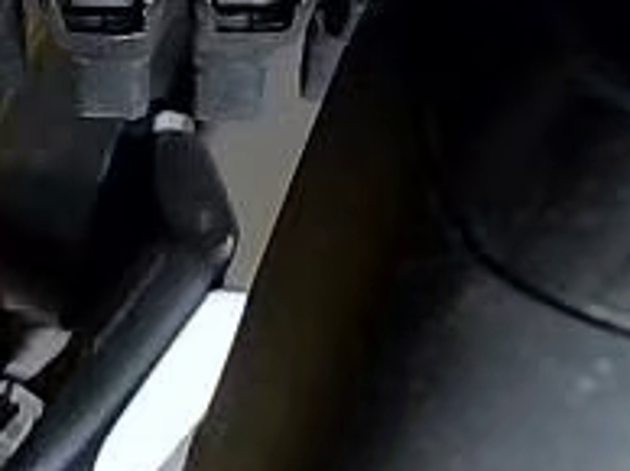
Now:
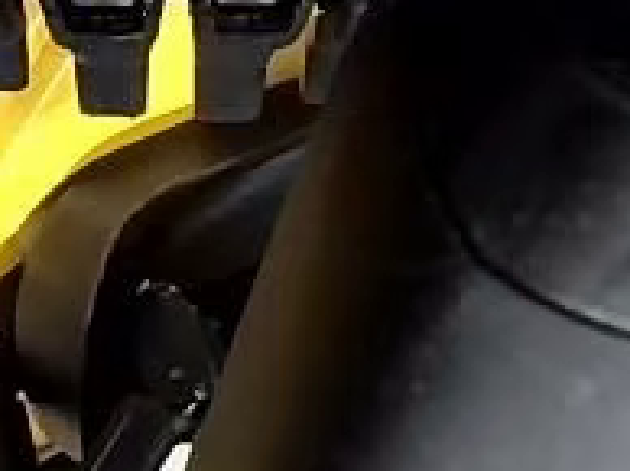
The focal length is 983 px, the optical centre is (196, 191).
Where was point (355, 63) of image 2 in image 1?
on the gripper
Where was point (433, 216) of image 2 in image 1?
on the gripper
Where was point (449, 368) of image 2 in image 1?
on the gripper
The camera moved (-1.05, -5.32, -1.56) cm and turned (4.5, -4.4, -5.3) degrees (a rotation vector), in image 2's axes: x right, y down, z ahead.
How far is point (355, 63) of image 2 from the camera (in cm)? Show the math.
In image 1: it moves with the camera, so can't triangulate
Depth ~ 6.8 cm
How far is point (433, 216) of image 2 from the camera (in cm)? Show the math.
In image 1: it moves with the camera, so can't triangulate
Depth ~ 6.1 cm
